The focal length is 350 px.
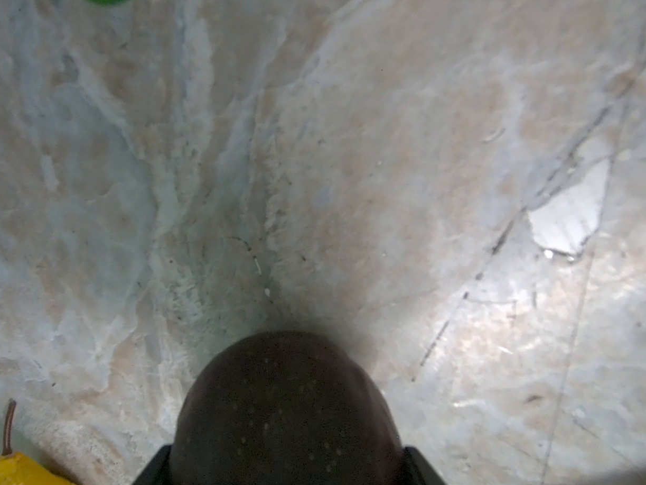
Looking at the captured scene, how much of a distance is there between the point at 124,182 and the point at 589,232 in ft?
0.405

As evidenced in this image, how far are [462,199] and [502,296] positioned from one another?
0.028 m

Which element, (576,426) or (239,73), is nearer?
(239,73)

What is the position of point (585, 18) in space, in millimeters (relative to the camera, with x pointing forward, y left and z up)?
(78, -51, 41)

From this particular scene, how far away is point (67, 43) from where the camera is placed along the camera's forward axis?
0.290ft

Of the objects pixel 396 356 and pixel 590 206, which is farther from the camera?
pixel 396 356

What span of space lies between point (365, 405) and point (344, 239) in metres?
0.040

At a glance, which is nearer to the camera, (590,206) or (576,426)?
(590,206)

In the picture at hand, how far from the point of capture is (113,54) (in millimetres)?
88

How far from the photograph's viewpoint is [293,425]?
2.96 inches

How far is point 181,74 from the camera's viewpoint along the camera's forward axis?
0.089 m

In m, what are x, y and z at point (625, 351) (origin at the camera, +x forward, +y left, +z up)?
(0.103, -0.079, -0.027)

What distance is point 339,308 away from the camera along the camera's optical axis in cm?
10.9

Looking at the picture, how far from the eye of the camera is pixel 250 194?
0.323 feet

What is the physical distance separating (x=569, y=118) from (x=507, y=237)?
0.027 m

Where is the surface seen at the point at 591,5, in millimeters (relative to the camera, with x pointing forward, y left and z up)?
(77, -51, 43)

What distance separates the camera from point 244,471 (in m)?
0.070

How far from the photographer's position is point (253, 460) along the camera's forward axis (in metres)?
0.071

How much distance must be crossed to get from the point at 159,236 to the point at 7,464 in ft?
0.454

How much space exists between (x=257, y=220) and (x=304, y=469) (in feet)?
0.195

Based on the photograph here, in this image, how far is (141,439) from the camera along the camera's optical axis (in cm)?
14.5
